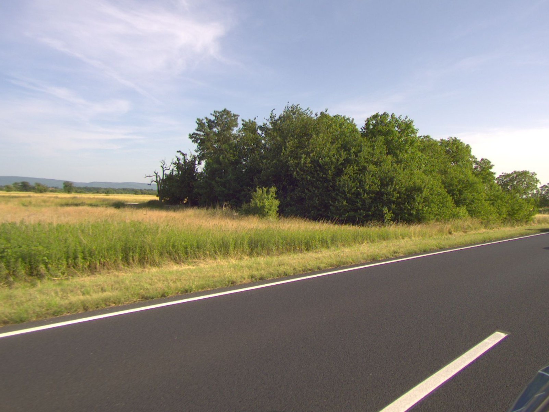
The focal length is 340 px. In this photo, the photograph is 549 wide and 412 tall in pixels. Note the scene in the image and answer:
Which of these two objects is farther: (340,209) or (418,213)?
(340,209)

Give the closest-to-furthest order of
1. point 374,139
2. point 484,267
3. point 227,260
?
point 484,267 → point 227,260 → point 374,139

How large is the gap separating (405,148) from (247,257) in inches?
1026

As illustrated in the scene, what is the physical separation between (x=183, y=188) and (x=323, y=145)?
83.0ft

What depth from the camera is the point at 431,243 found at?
12606 mm

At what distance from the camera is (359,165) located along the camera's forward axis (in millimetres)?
30726

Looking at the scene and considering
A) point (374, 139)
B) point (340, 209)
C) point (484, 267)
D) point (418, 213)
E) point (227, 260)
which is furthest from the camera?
point (374, 139)

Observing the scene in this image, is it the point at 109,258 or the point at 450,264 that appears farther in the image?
the point at 109,258

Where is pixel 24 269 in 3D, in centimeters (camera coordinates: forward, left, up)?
(846, 618, -149)

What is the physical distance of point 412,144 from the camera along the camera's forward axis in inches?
1325

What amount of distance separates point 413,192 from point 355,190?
14.8ft

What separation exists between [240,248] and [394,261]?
541 cm

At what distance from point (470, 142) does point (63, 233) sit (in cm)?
5496

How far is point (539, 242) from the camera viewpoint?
45.4 feet

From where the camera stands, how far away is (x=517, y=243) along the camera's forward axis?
43.3 ft

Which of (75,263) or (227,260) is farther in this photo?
(227,260)

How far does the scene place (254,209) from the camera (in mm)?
27874

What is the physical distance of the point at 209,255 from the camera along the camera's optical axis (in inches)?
452

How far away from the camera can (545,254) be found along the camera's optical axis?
10.3 meters

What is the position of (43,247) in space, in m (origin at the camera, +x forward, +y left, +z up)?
(8.26, 5.59, -0.97)

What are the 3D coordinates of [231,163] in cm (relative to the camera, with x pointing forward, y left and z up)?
(4630, 585, 555)

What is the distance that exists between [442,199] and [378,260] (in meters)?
20.6

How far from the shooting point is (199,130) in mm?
47086
